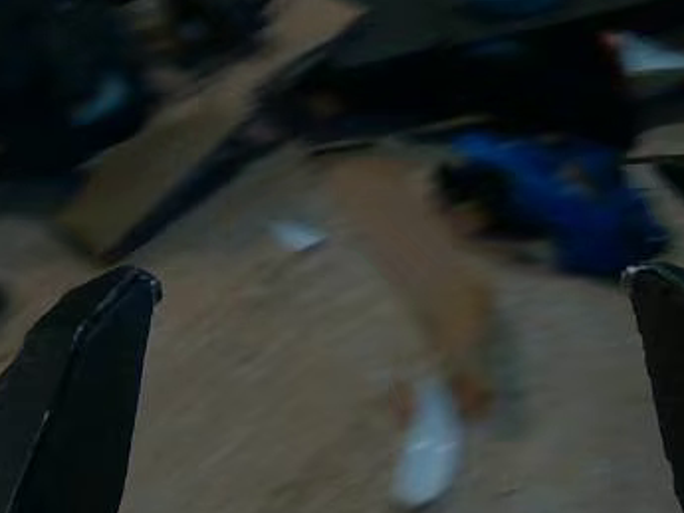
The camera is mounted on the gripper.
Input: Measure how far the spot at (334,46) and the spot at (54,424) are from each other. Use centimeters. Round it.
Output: Roughly 27 cm.
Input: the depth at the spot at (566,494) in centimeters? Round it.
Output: Roughly 22 cm.
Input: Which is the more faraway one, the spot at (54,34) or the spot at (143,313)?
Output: The spot at (54,34).
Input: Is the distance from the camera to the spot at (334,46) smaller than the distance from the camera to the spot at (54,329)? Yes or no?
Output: No.
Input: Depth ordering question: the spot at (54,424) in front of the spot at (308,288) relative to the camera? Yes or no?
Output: Yes.
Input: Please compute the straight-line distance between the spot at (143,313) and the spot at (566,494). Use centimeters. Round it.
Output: Roughly 16 cm.
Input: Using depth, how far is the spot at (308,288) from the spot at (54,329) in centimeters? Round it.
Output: Roughly 19 cm.
